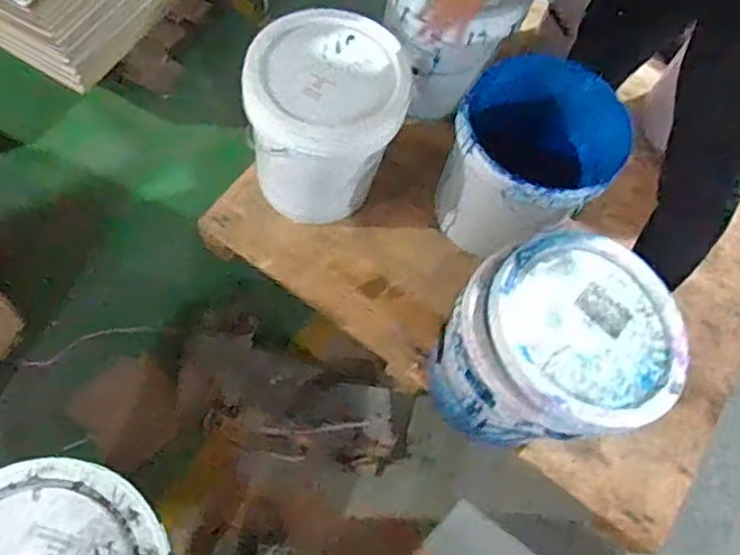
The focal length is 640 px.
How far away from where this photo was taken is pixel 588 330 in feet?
3.384

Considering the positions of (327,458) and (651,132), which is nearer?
(327,458)

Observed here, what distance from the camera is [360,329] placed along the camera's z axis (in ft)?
4.716

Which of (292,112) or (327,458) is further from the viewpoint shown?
(327,458)

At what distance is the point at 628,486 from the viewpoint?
1.345 m

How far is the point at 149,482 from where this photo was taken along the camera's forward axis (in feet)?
4.400

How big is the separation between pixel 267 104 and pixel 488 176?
43.4 centimetres

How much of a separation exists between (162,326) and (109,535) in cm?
73.1

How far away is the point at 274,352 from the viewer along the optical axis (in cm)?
147.2

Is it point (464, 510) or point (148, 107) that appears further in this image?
point (148, 107)

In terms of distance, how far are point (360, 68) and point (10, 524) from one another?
937mm

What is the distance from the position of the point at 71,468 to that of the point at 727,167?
43.77 inches

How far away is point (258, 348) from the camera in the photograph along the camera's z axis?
1.473 metres

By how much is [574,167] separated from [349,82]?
21.28 inches

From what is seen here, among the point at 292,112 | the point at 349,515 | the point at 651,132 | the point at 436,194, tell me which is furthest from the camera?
the point at 651,132

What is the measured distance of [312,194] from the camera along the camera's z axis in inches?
54.53

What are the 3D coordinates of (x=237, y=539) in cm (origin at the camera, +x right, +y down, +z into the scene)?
(-27.4, 53.6, 131.9)

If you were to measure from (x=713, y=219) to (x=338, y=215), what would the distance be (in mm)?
729

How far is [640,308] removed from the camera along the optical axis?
3.494ft

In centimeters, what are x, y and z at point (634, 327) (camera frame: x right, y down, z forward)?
(40.8, 7.7, 105.0)

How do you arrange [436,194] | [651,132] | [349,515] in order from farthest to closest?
[651,132] > [436,194] > [349,515]

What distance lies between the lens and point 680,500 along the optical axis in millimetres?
1373

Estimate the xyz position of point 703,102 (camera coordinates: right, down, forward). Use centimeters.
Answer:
(55.5, -29.5, 111.8)
